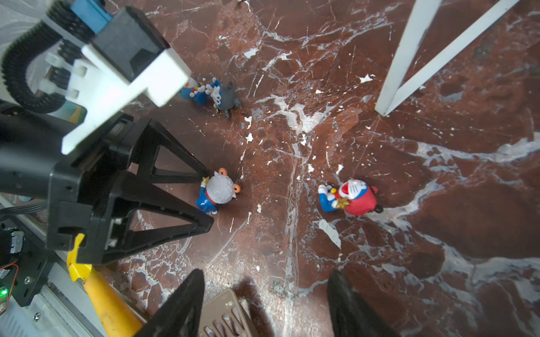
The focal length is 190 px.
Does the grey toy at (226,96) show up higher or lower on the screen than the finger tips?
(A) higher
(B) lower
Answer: A
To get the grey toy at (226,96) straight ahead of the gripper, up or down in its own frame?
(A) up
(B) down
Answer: A
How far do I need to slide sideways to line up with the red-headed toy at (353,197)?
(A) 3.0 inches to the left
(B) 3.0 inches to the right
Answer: B
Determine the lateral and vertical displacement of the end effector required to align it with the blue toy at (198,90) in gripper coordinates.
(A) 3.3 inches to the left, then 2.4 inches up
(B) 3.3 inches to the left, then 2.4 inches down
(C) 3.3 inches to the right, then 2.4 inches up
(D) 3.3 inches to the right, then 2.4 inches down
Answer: A
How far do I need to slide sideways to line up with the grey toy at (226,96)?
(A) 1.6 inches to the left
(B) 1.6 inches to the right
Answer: A
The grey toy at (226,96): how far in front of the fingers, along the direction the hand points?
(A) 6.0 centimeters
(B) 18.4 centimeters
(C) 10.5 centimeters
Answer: B
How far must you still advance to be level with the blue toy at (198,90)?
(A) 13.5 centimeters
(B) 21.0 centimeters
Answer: B
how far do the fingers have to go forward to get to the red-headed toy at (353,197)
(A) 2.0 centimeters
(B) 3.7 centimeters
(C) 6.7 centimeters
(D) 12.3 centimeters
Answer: C
